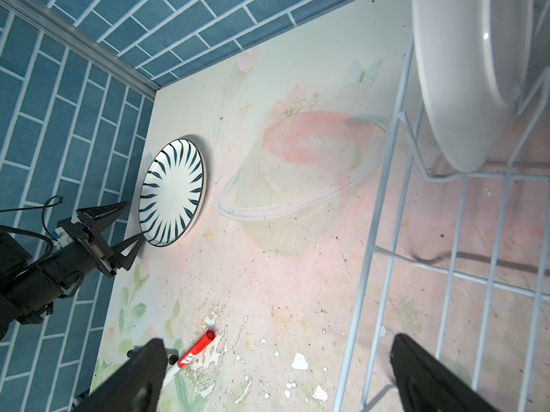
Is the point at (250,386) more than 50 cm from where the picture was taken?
No
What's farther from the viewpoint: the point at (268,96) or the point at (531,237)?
The point at (268,96)
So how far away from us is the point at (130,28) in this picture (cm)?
Approximately 49.1 cm
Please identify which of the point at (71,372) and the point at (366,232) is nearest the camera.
The point at (366,232)
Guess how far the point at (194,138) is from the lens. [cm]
Approximately 48.8 cm
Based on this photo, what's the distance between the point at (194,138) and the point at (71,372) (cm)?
Approximately 57.4 cm
